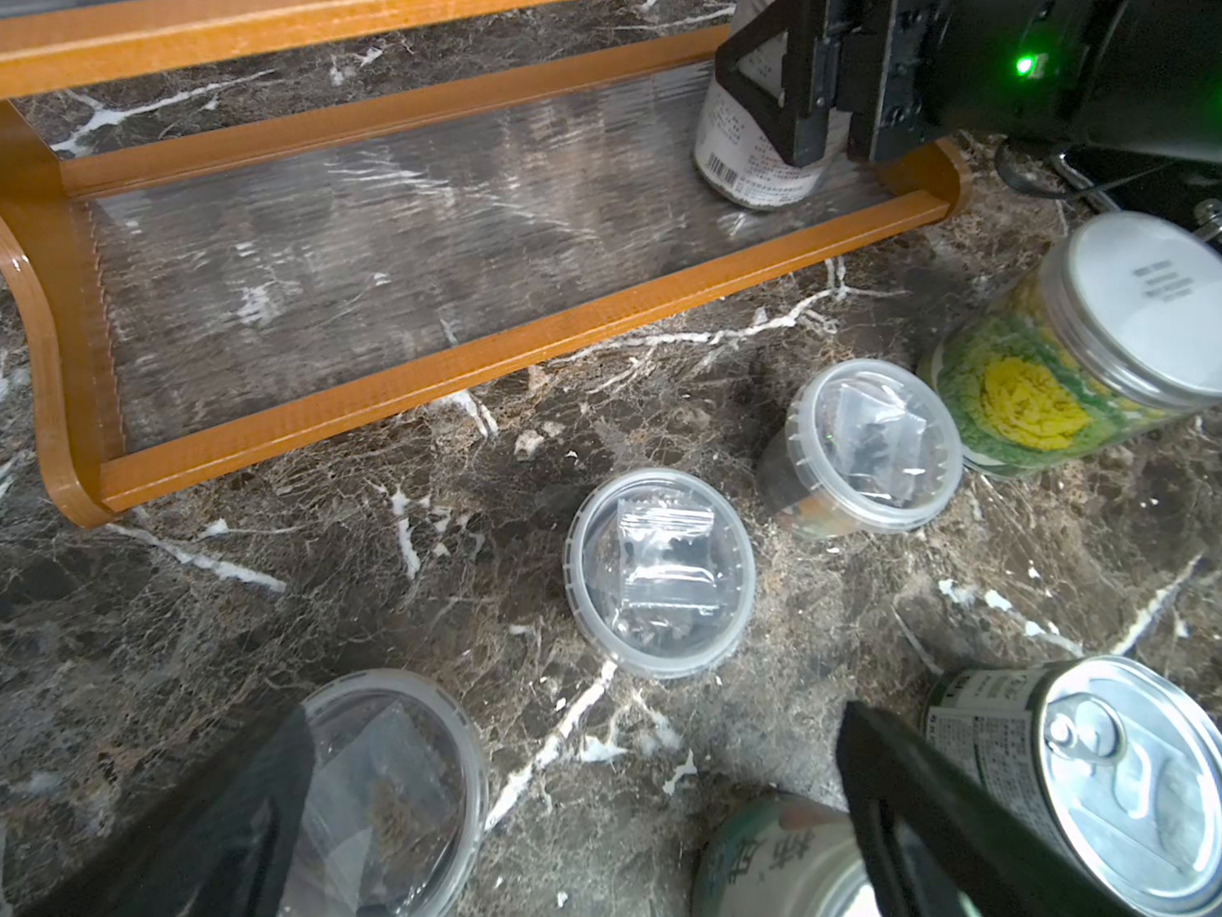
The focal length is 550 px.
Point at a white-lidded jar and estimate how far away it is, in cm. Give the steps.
Position in the image: (859, 465)
Opposite edges: (851, 361), (864, 530)
Span in the image = √((864 - 851)² + (530 - 361)²) = 169 px
True span ≈ 6.8 cm
Distance from the camera = focal length × true span / span in the image = 550 × 6.8 / 169 = 22.1 cm
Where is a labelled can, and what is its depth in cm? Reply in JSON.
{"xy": [1082, 741], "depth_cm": 19.1}
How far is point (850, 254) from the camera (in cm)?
34.7
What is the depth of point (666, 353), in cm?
30.6
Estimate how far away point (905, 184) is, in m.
0.360
